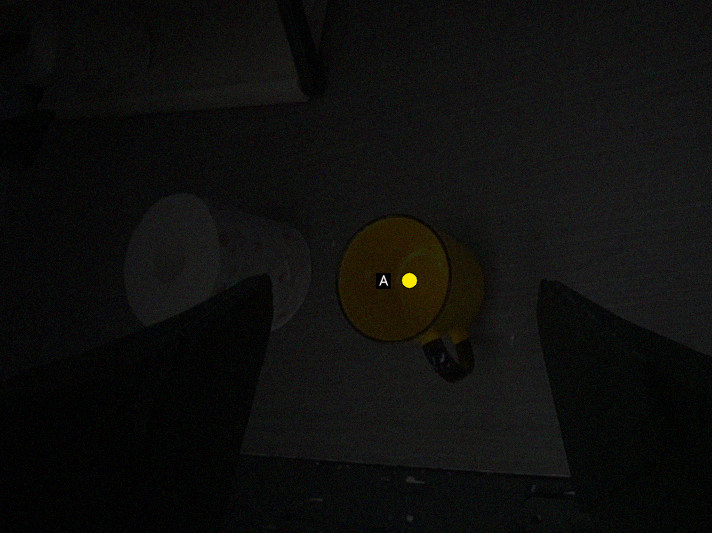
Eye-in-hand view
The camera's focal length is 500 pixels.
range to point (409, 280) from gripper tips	26cm
